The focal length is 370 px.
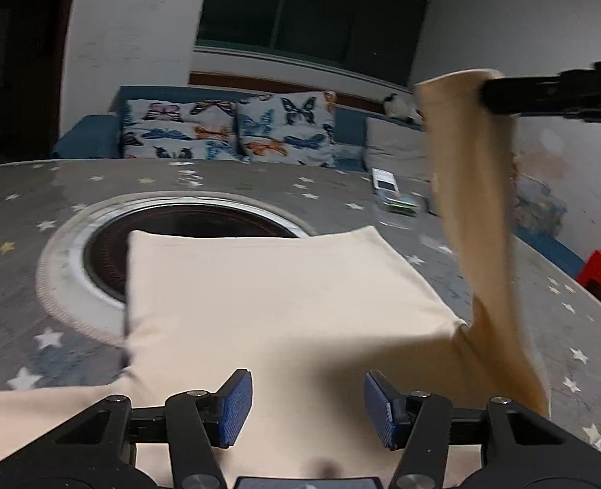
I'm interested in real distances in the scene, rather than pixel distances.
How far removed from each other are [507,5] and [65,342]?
3308 millimetres

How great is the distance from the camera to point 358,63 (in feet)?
10.033

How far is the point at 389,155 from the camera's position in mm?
2414

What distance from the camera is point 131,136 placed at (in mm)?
1712

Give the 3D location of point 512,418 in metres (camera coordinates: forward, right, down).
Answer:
(0.075, 0.055, 0.043)

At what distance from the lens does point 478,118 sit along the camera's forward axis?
16.0cm

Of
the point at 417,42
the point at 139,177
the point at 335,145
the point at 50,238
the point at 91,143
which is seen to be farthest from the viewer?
the point at 417,42

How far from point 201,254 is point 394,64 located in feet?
11.359

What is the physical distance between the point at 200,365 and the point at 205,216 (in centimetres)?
26.5

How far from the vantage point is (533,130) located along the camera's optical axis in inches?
82.79

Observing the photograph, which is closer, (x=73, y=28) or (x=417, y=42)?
(x=73, y=28)

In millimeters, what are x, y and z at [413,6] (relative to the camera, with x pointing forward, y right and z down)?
(2903, 1051, -2341)

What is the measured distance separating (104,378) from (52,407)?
1.67 inches

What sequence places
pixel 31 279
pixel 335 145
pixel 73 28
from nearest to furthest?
pixel 31 279, pixel 73 28, pixel 335 145

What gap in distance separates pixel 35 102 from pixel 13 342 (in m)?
3.828

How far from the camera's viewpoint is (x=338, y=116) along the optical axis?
232.0 cm

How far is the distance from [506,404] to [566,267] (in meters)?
1.991

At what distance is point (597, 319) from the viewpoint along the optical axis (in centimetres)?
40.6

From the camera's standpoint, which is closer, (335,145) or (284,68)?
(335,145)

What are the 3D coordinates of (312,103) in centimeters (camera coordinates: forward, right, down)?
(214.5, 6.7, -86.5)

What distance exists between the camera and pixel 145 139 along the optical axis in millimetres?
1719

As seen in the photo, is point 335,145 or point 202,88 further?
point 335,145

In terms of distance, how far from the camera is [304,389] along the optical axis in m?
0.217
